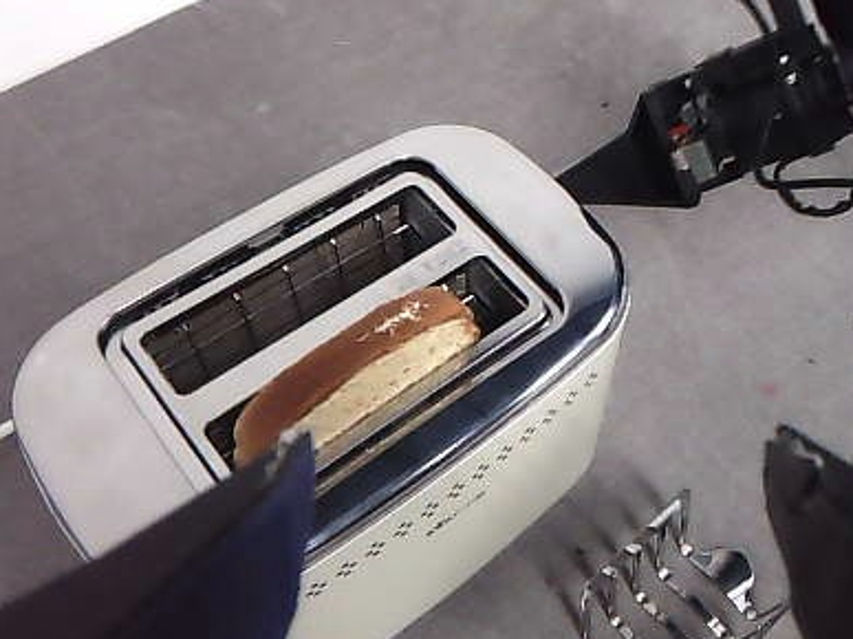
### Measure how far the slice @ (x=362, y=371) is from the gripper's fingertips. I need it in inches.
about 9.6 in

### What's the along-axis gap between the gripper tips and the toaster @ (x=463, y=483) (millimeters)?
about 245 mm

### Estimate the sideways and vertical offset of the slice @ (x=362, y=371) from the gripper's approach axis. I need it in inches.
left 2.6 in, then down 3.7 in

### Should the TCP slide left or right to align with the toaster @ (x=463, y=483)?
left

